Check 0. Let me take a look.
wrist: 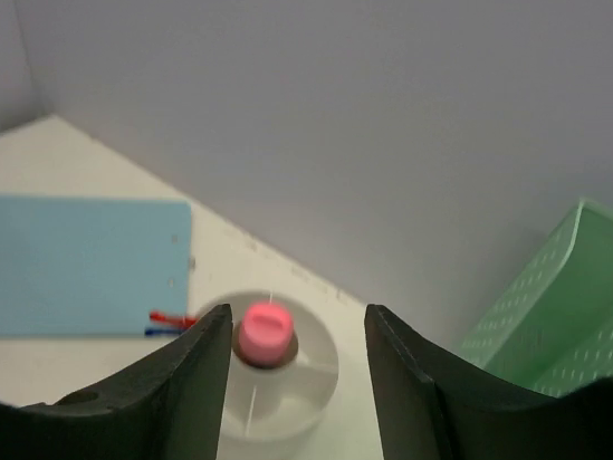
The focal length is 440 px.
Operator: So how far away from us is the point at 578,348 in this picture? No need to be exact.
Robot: About 402 millimeters.
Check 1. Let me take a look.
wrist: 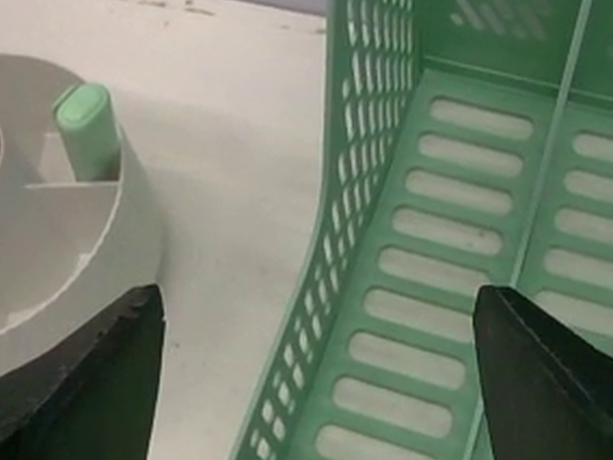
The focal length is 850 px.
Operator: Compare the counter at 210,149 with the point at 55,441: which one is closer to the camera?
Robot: The point at 55,441.
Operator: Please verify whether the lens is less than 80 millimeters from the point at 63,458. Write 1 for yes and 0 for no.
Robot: 0
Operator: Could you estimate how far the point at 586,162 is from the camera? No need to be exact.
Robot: About 441 millimeters.
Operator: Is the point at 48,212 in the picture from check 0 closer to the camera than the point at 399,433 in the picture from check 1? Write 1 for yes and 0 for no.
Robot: 0
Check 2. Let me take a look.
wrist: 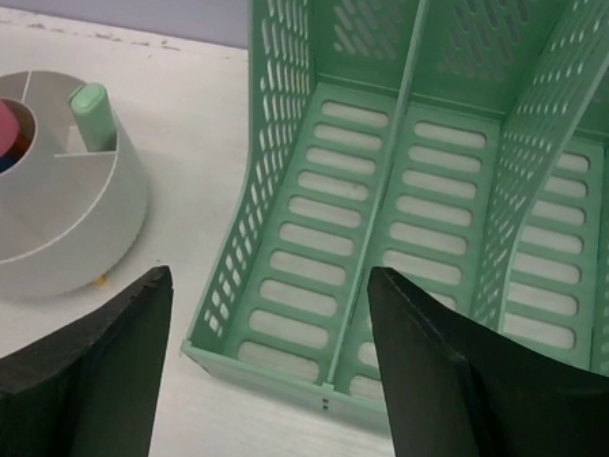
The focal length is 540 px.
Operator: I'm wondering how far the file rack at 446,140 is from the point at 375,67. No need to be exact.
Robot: About 83 millimeters.
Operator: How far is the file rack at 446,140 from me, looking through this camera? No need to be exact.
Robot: About 437 millimeters.
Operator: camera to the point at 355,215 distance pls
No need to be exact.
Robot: About 415 millimeters.
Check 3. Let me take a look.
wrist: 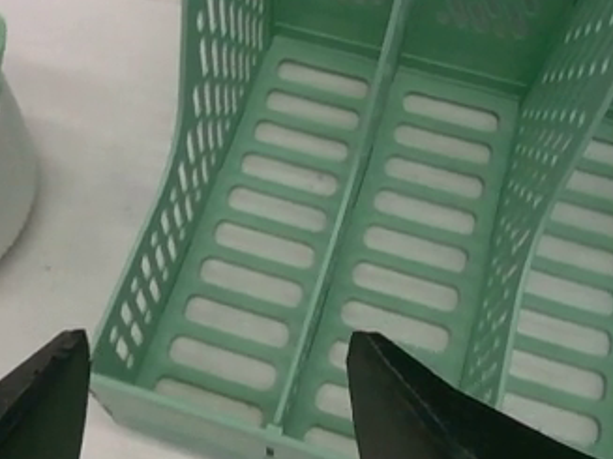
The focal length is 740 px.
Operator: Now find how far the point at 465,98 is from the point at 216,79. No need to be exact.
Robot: About 173 millimeters.
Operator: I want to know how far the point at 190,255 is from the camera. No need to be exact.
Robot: About 401 millimeters.
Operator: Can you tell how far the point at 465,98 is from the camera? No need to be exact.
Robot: About 461 millimeters.
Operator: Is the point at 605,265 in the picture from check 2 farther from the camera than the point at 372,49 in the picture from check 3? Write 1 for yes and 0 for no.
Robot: 0
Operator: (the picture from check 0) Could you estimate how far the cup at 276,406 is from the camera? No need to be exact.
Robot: About 371 millimeters.
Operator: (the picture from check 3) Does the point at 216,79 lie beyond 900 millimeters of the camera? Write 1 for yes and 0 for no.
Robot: 0
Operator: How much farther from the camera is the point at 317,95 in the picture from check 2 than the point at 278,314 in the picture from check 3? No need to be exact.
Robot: 63 millimeters.
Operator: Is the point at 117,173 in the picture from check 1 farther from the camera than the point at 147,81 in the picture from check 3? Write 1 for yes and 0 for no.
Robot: 0
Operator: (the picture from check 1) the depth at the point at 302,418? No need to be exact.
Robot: About 399 millimeters.
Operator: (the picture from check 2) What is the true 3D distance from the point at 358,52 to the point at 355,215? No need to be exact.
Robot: About 127 millimeters.
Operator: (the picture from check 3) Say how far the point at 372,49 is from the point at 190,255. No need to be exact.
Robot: About 172 millimeters.
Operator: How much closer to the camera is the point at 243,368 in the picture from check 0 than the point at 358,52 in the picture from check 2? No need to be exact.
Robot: 58 millimeters.
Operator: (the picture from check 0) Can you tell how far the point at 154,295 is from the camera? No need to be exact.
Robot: About 513 millimeters.
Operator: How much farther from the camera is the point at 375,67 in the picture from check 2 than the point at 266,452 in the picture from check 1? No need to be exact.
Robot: 66 millimeters.
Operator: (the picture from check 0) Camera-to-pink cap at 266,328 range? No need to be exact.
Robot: About 341 millimeters.
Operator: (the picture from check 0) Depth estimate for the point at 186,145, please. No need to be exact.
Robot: About 607 millimeters.
